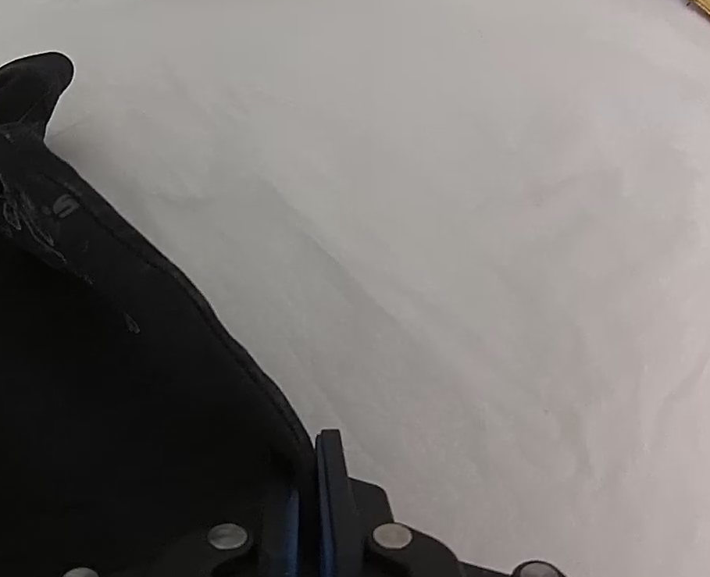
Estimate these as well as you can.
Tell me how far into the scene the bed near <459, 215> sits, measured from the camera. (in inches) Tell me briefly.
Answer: Along the camera's viewing axis, the bed near <459, 215> is 10.0 inches out.
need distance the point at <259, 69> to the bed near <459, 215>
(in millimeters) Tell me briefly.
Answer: The distance of the point at <259, 69> from the bed near <459, 215> is about 178 millimeters.
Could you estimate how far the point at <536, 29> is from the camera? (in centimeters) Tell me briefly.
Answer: The distance from the camera to the point at <536, 29> is 36.6 centimeters.
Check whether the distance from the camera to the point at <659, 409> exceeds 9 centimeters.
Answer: Yes.
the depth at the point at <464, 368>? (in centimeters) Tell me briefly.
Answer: The point at <464, 368> has a depth from the camera of 21.4 centimeters.
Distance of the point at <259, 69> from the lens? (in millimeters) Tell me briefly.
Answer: In camera coordinates, the point at <259, 69> has a depth of 310 millimeters.
